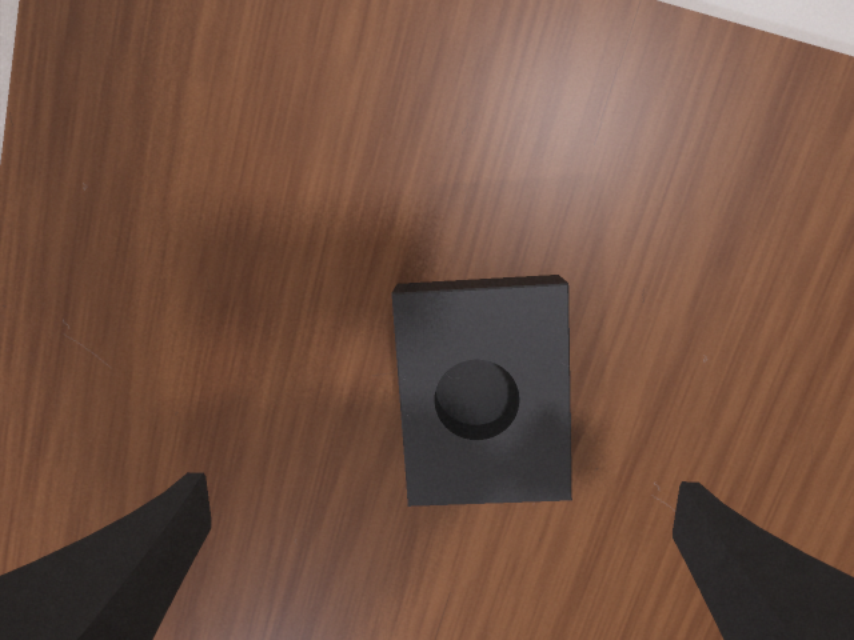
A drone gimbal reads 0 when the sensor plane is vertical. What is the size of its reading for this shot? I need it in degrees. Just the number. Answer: 78
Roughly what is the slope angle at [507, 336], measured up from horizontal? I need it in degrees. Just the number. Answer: 0
